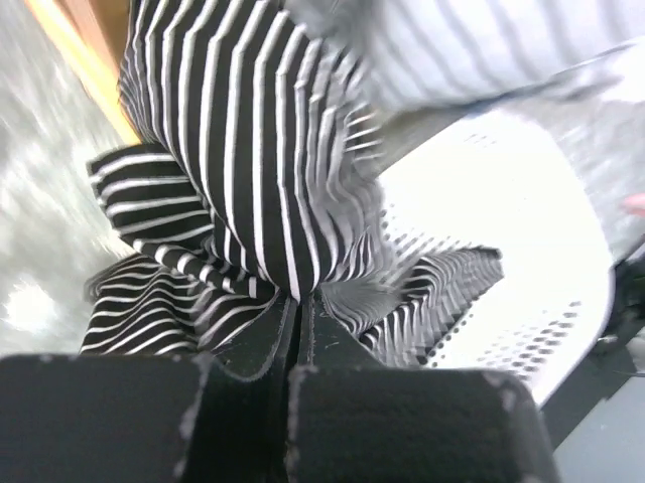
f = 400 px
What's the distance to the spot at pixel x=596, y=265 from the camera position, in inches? 14.5 in
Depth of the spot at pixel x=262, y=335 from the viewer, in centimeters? 9.1 cm
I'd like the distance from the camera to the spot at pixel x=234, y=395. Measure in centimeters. 4.3 cm
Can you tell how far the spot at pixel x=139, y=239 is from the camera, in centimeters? 14.9 cm
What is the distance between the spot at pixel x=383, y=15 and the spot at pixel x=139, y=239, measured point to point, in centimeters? 16.0 cm
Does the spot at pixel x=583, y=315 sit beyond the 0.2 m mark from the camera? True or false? True
